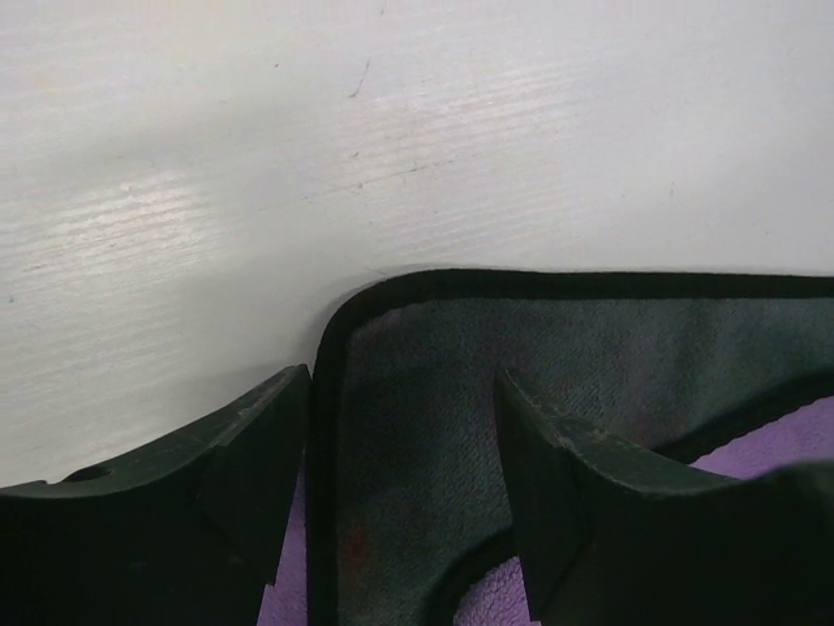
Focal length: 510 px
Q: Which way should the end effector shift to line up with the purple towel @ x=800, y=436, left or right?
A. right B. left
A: A
